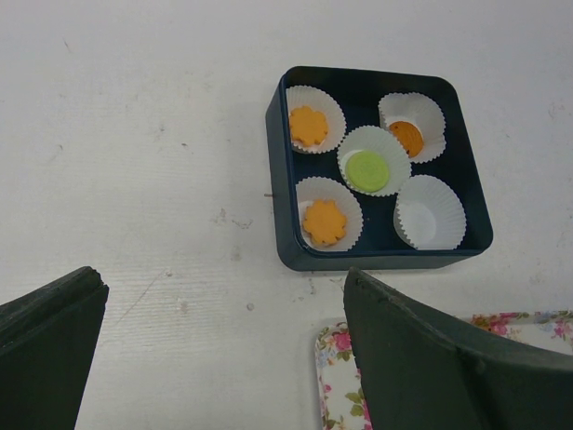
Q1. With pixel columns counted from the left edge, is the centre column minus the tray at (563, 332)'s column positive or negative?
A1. negative

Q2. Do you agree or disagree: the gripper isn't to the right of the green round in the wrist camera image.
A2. agree

